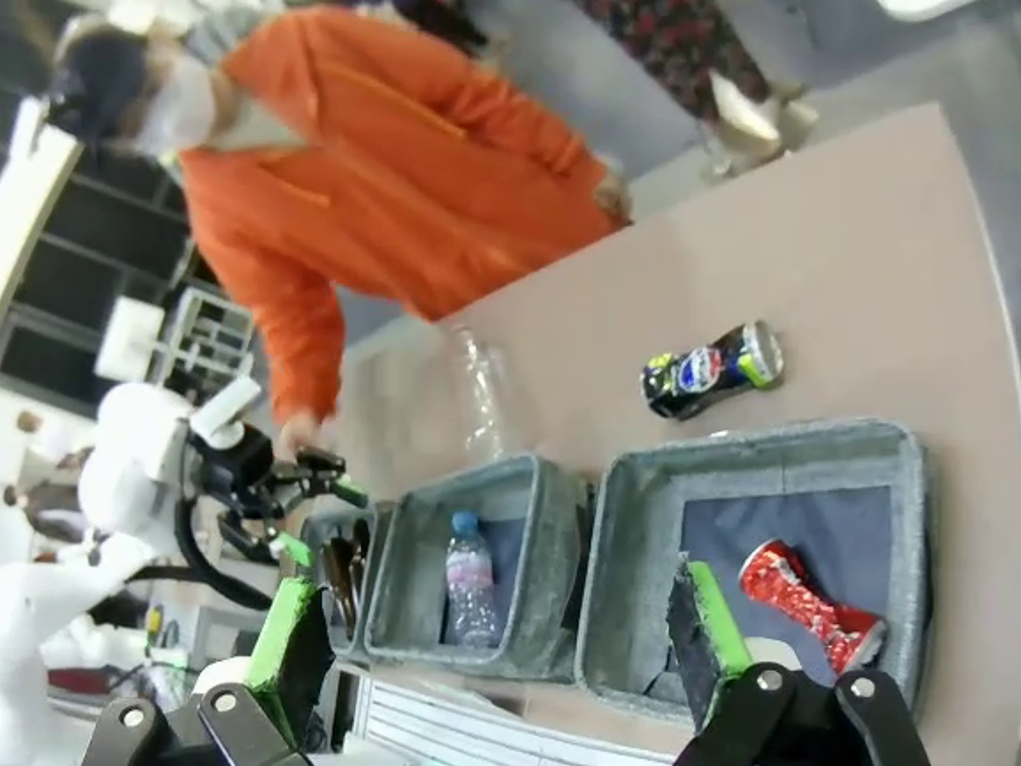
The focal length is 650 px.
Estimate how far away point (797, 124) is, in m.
1.544
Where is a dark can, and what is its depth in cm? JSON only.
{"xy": [683, 384], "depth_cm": 58.0}
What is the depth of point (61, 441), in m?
4.165
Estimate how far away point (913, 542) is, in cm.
35.5
